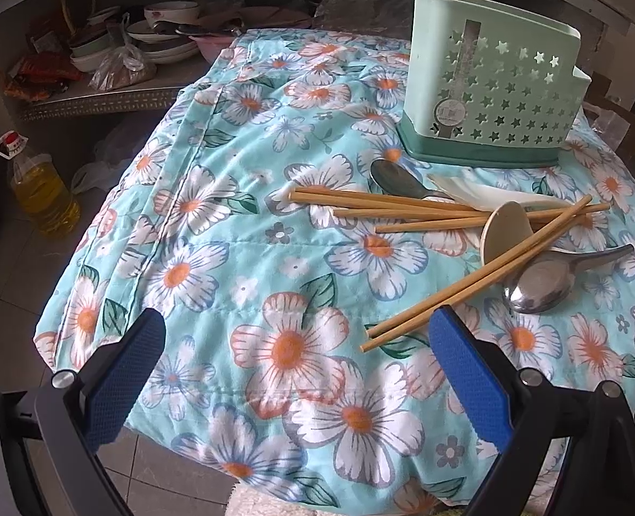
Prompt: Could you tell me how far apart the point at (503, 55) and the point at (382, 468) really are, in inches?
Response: roughly 11.0 in

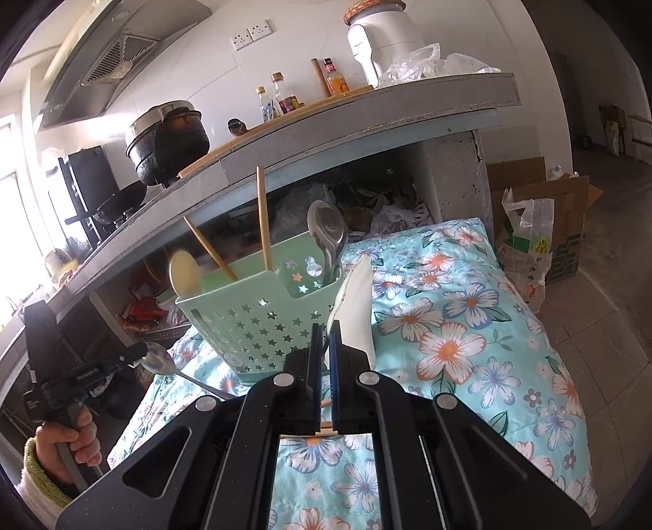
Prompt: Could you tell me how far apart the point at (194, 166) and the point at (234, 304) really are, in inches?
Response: roughly 15.4 in

